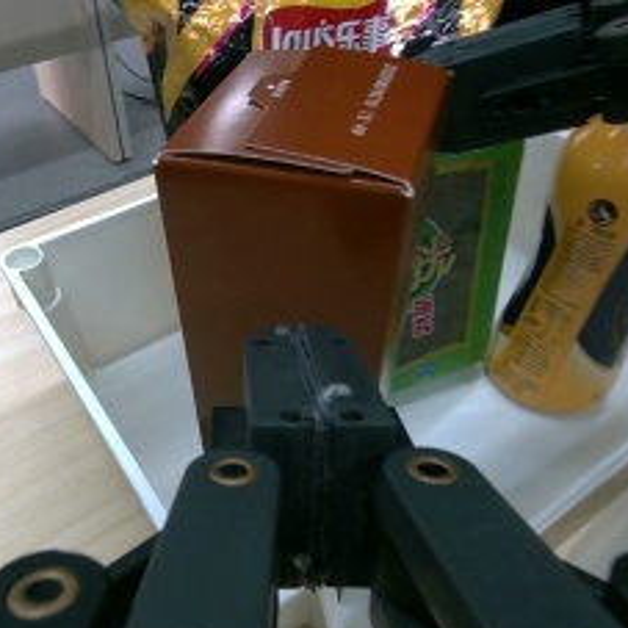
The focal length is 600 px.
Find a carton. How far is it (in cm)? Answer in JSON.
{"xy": [291, 208], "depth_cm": 11.5}
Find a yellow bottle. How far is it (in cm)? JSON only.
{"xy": [596, 272], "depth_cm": 23.3}
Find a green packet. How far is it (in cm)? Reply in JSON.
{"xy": [449, 242], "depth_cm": 25.4}
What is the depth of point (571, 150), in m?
0.224
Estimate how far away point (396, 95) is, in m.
0.124
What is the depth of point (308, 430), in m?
0.077
